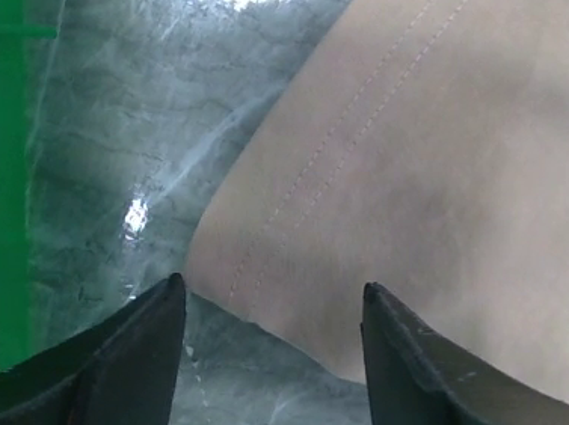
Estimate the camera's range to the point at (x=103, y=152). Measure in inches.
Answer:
6.0 inches from the camera.
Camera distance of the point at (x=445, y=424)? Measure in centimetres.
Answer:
That's 6.6 centimetres.
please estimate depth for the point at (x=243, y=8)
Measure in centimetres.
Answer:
It's about 14.3 centimetres away.
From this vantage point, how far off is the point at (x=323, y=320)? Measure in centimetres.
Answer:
16.5 centimetres or so.
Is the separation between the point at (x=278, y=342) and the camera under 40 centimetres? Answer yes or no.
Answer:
yes
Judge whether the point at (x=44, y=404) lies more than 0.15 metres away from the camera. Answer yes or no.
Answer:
no
